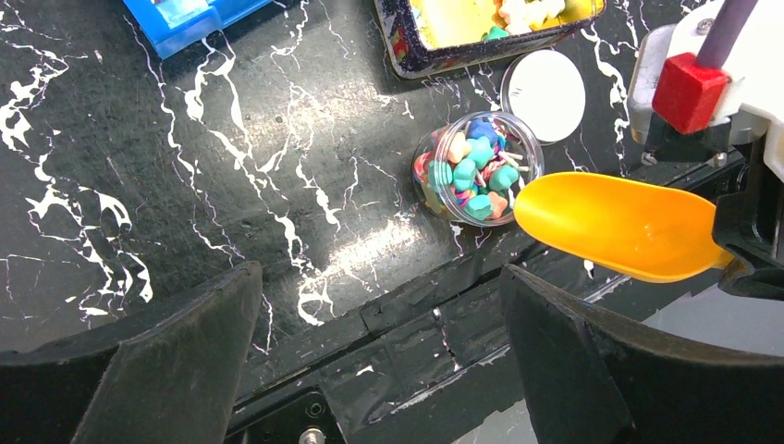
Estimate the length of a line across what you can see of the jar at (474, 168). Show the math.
Physical size ≈ 10.0 cm
Opposite edges: (411, 168), (543, 168)
Size in pixels = 543 - 411 = 132 px
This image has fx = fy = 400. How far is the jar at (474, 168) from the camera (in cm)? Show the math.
Depth = focal length * physical size / size in pixels = 400 * 10.0 / 132 = 30.3 cm
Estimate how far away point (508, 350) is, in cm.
36.4
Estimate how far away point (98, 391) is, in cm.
6.6
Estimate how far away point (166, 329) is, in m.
0.09
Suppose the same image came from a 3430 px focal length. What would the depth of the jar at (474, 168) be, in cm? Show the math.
Depth = focal length * physical size / size in pixels = 3430 * 10.0 / 132 = 259.8 cm
